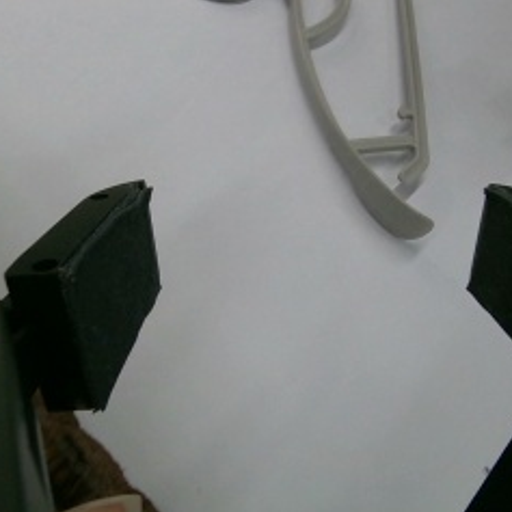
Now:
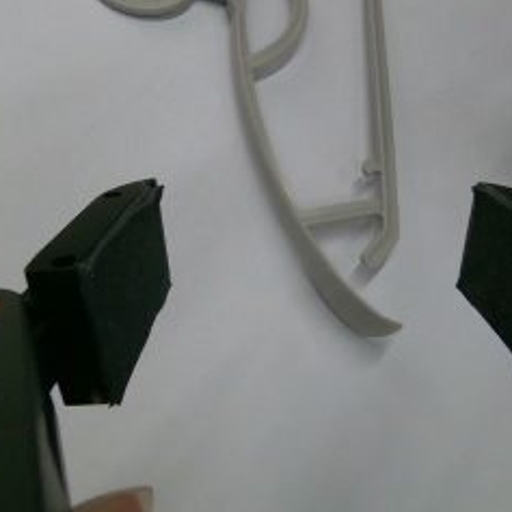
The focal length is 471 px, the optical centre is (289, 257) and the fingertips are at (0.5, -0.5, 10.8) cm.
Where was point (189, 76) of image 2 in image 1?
[257, 44]
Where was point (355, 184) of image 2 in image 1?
[392, 128]
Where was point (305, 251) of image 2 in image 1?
[354, 170]
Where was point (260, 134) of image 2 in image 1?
[316, 85]
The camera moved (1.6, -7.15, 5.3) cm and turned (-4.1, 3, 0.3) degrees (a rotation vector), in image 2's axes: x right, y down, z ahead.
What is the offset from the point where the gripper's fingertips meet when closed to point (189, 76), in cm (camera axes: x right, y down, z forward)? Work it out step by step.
In image 1: (257, 44)
Lens distortion: small
Without the rotation = (257, 44) rotated by (4.1, -3, -0.3) degrees = (229, 1)
Shift in y = 1 − 76 = -75 px
Pixels from centre = 1 − 257 = -256 px
Depth = (focal length × move down − pixels from centre × move ahead) ÷ shift = (471 × (-7.15) − (-256) × 5.3) ÷ (-75) = (-3367.65 − (-1356.8)) ÷ (-75) = -2010.85 ÷ (-75) = 26.8 cm
Right of the camera = (x − centre x) × depth ÷ focal length = (189 − 289) × 26.8 ÷ 471 = -5.7 cm
Down from the camera = (y − centre y) × depth ÷ focal length = (76 − 257) × 26.8 ÷ 471 = -10.3 cm
Offset = (right, down, depth) − fingertips = (-5.7, -10.3, 26.8) − (0.5, -0.5, 10.8) = (-6.2, -9.8, 16.0) cm
Between the fingers? no
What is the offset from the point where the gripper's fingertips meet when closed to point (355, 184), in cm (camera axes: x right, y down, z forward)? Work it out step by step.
In image 1: (392, 128)
Lens distortion: small
Without the rotation = (392, 128) rotated by (4.1, -3, -0.3) degrees = (368, 92)
Shift in y = 92 − 184 = -92 px
Pixels from centre = 92 − 257 = -165 px
Depth = (focal length × move down − pixels from centre × move ahead) ÷ shift = (471 × (-7.15) − (-165) × 5.3) ÷ (-92) = (-3367.65 − (-874.5)) ÷ (-92) = -2493.15 ÷ (-92) = 27.1 cm
Right of the camera = (x − centre x) × depth ÷ focal length = (355 − 289) × 27.1 ÷ 471 = 3.8 cm
Down from the camera = (y − centre y) × depth ÷ focal length = (184 − 257) × 27.1 ÷ 471 = -4.2 cm
Offset = (right, down, depth) − fingertips = (3.8, -4.2, 27.1) − (0.5, -0.5, 10.8) = (3.3, -3.7, 16.3) cm
Between the fingers? no
